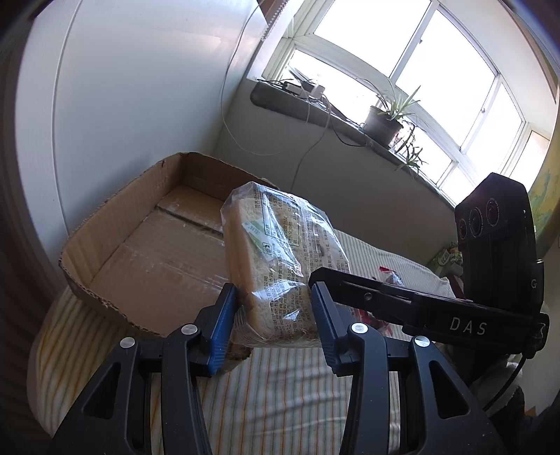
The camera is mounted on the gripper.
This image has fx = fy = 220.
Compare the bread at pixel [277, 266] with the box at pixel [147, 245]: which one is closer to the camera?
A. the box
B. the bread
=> B
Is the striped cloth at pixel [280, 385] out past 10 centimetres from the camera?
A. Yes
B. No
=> A
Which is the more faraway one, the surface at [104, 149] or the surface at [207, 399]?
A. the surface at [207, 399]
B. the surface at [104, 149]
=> B
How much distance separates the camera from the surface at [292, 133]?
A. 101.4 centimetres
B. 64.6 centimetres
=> B
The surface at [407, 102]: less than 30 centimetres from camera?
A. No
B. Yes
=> A
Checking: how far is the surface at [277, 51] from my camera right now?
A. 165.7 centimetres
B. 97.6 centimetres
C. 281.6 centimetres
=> B
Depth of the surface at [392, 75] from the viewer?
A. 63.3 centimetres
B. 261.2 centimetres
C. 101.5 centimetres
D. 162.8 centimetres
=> C
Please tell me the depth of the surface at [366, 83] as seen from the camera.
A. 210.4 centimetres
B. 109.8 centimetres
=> B
